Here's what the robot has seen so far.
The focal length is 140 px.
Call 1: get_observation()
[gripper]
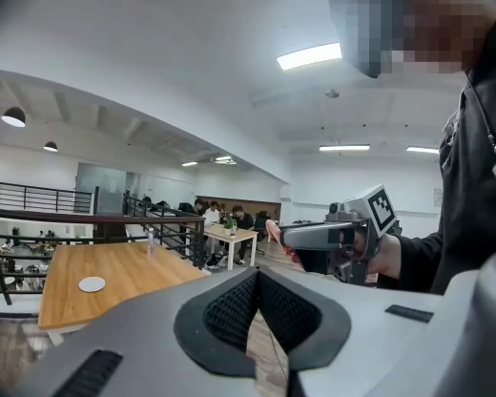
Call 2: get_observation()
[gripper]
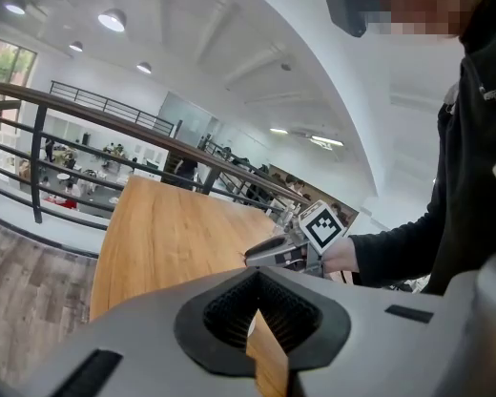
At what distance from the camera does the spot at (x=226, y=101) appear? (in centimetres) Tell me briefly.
Estimated at 509 centimetres.
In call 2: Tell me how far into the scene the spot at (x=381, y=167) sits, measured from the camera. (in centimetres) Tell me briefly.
That's 231 centimetres.
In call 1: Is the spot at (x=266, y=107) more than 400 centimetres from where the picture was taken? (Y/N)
N
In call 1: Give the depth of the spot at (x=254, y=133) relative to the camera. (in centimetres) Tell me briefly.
That's 274 centimetres.
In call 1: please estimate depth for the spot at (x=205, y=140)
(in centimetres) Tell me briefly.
183 centimetres, roughly.
